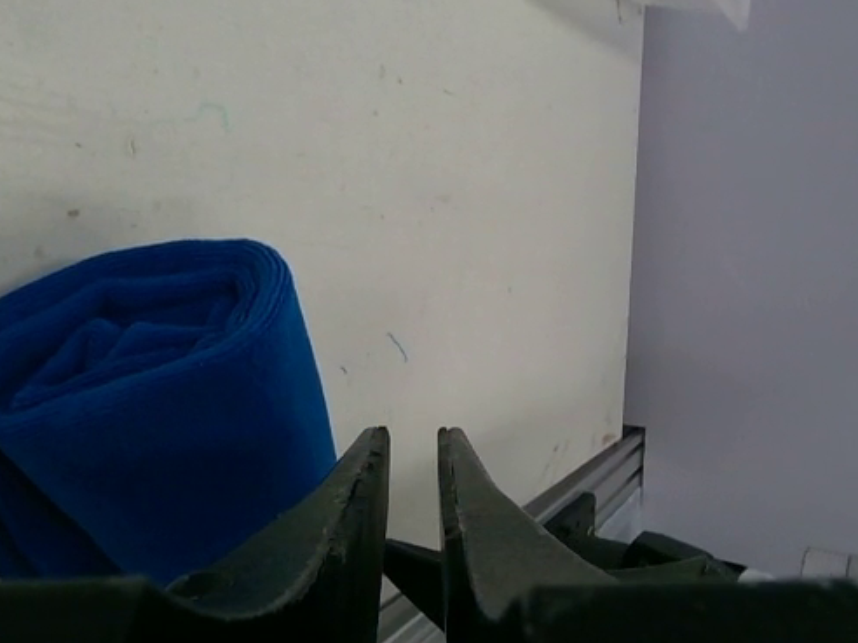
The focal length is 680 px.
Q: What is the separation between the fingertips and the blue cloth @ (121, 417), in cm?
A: 7.1
